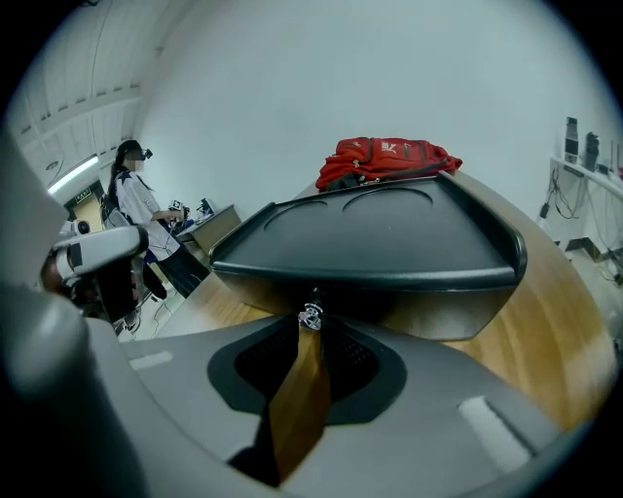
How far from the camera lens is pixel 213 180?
1131mm

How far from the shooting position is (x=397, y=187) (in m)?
0.14

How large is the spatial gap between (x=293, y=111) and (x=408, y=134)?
1.953ft

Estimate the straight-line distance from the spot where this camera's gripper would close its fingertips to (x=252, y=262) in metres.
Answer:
0.06

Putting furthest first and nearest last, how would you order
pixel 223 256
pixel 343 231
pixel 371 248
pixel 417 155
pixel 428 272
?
1. pixel 417 155
2. pixel 223 256
3. pixel 343 231
4. pixel 371 248
5. pixel 428 272

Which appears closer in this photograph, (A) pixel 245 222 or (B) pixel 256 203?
(A) pixel 245 222

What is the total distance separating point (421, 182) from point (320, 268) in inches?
5.93

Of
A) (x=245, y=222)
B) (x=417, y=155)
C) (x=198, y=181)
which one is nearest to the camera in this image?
(x=245, y=222)

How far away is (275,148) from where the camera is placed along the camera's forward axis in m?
0.79

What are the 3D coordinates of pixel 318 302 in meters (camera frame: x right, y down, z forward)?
(0.004, 0.041, 0.103)

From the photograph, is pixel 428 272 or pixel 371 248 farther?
pixel 371 248

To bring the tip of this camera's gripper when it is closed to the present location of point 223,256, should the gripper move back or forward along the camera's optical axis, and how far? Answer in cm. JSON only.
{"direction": "forward", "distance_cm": 3.6}

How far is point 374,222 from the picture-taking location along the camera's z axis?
10.9cm

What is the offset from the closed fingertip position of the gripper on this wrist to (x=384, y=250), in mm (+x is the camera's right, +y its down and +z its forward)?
(49, -50, -24)

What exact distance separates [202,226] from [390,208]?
131.0cm

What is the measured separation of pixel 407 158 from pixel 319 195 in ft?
1.26

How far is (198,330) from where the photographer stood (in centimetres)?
15.6

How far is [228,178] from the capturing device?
3.481 ft

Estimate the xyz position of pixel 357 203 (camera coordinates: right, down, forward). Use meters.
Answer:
(0.046, -0.043, 0.143)

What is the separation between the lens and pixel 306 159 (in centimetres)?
77.7

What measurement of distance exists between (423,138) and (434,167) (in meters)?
0.39

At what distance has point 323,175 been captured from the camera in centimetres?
49.0

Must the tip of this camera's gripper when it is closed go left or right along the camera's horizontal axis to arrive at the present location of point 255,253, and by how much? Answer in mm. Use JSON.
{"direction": "left", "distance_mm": 48}

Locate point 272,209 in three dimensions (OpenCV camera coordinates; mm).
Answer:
(-63, -56, 218)

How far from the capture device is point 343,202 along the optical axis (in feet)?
0.51

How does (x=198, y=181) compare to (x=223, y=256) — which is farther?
(x=198, y=181)

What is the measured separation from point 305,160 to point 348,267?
2.857 feet
